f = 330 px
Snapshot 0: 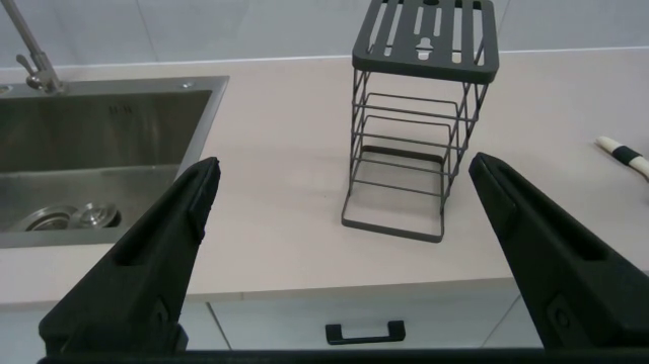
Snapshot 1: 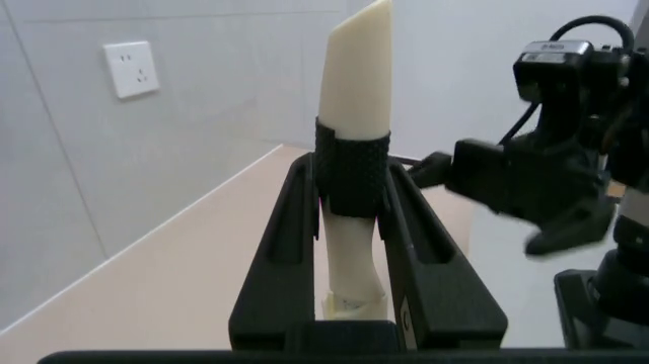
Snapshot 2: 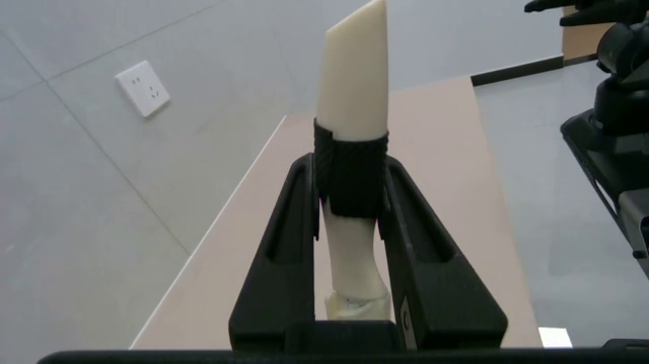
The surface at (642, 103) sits 0.477 metres from the camera.
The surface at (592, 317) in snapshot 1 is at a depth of 0.448 metres.
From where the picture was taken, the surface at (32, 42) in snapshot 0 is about 0.582 metres away.
